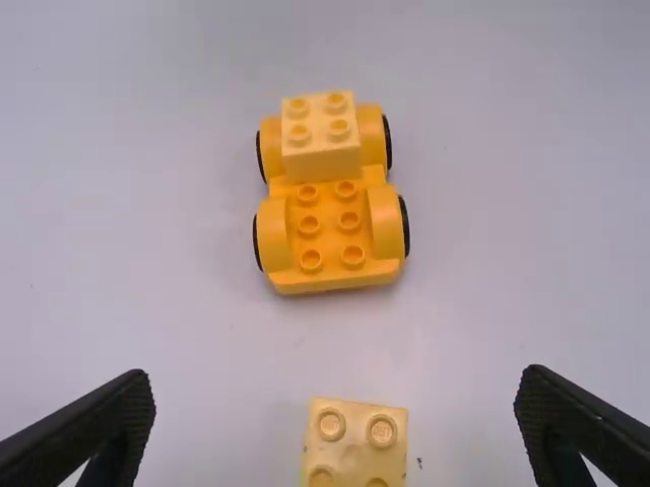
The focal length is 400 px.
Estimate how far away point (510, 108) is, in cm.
20.7
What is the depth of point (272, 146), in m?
0.17
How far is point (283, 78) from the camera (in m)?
0.23
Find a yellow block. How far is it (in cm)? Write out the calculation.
Position in the image: (355, 440)
Edges: (305, 442), (407, 445)
Apparent size = sqrt((407 - 305)^2 + (445 - 442)^2) = 102 px
True size: about 3.0 cm
Distance from the camera = focal length * true size / apparent size = 400 * 3.0 / 102 = 11.8 cm
